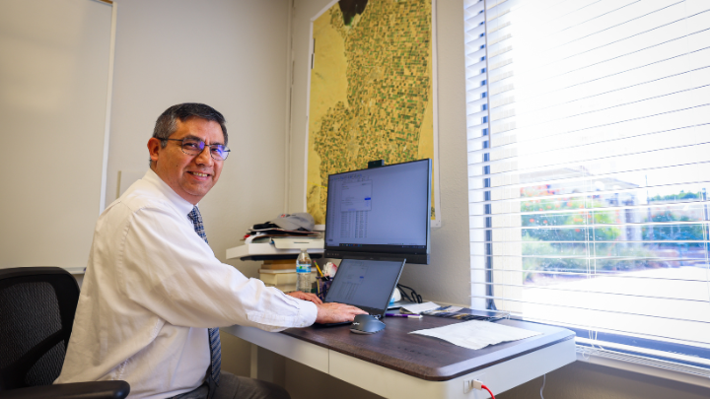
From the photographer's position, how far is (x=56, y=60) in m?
1.95

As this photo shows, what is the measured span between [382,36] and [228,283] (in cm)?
153

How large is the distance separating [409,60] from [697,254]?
4.37 feet

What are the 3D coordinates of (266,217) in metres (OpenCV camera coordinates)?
(-0.58, 0.12, 2.65)

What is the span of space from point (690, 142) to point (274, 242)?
1.61 metres

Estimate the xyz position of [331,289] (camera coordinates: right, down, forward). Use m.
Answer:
(-0.09, 0.36, 1.60)

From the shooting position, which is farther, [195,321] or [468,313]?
[468,313]

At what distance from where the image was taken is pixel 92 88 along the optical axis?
6.66 ft

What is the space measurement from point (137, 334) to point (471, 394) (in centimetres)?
85

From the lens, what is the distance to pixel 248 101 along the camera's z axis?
2617 mm

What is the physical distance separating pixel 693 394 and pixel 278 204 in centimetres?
222

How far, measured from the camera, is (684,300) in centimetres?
114

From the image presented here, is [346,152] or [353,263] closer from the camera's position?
[353,263]

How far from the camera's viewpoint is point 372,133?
2078mm

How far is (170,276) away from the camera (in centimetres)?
106

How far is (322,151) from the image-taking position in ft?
7.96

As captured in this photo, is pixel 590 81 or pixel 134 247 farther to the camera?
pixel 590 81

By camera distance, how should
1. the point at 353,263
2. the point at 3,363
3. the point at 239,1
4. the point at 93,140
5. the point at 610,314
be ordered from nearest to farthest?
the point at 3,363
the point at 610,314
the point at 353,263
the point at 93,140
the point at 239,1

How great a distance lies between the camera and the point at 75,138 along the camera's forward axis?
77.3 inches

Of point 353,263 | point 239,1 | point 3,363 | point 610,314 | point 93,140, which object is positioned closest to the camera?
point 3,363

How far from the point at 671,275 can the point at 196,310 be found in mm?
1346

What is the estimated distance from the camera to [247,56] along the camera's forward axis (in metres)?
2.64

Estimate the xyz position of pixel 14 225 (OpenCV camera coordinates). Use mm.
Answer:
(-1525, 115, 1812)
